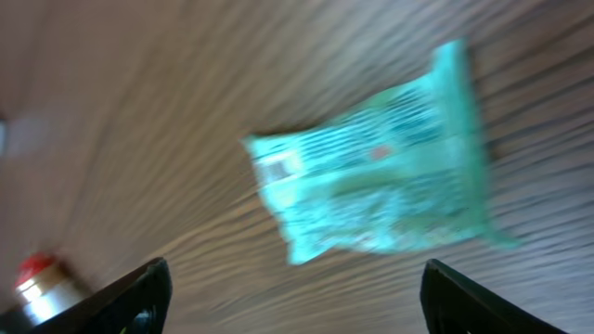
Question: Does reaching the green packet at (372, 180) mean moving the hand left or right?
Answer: right

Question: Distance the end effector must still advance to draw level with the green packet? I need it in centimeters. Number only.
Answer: 7

